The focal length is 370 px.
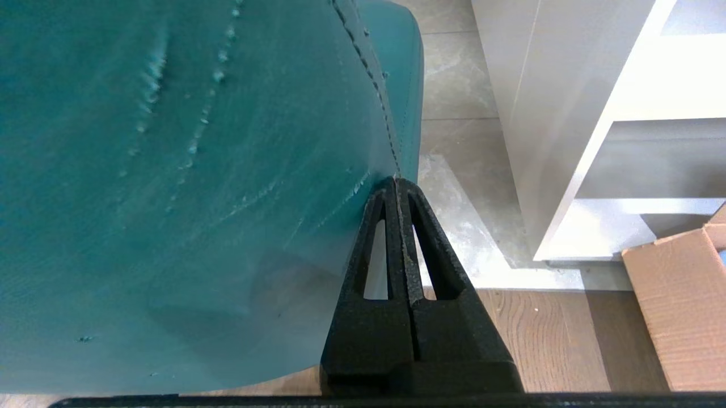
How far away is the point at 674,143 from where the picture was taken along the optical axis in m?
0.845

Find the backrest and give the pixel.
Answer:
[198,169]

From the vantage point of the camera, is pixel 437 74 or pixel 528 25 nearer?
pixel 528 25

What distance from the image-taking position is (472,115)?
3.899 feet

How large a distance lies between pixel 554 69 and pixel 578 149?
0.175 meters

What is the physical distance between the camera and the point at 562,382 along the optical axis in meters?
0.677

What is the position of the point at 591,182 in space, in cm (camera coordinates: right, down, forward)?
(50.3, -5.5, 80.4)

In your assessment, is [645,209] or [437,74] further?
[437,74]

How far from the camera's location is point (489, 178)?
1010 mm

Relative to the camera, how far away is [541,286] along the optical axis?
797mm

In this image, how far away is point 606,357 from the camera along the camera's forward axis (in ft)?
2.282

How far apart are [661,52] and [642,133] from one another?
42.2 centimetres

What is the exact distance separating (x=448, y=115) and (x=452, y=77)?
0.735 feet

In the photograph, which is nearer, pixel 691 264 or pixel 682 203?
pixel 691 264

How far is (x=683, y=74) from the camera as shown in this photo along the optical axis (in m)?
0.473

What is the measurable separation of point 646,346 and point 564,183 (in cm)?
39.9

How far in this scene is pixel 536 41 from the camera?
0.708m

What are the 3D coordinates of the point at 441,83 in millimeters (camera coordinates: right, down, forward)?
(281, -449, 1325)

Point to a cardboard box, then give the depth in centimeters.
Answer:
(675, 306), 57.1 centimeters
